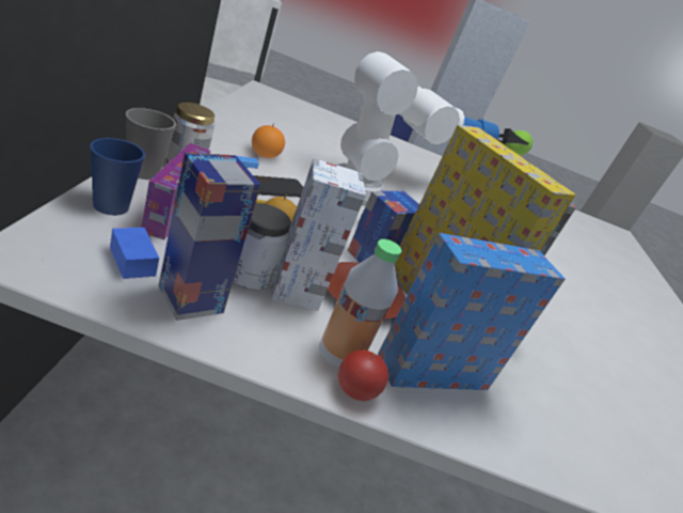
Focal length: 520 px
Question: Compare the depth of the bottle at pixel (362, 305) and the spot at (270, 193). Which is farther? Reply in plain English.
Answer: As for the bottle at pixel (362, 305) and the spot at (270, 193), the farther away is the spot at (270, 193).

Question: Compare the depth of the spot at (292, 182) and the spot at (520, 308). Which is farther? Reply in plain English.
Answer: As for the spot at (292, 182) and the spot at (520, 308), the farther away is the spot at (292, 182).

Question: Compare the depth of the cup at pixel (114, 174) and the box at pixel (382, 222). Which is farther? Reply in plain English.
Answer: As for the cup at pixel (114, 174) and the box at pixel (382, 222), the farther away is the box.

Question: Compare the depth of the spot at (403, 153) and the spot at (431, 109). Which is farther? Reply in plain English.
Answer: As for the spot at (403, 153) and the spot at (431, 109), the farther away is the spot at (403, 153).

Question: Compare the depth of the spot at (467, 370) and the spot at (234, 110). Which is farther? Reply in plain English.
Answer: As for the spot at (467, 370) and the spot at (234, 110), the farther away is the spot at (234, 110).

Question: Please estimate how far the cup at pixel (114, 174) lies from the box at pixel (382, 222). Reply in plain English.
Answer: The segment joining the cup at pixel (114, 174) and the box at pixel (382, 222) has a length of 42.1 centimeters.

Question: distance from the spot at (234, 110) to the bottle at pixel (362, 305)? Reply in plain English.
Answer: The real-world distance between the spot at (234, 110) and the bottle at pixel (362, 305) is approximately 88.7 centimeters.

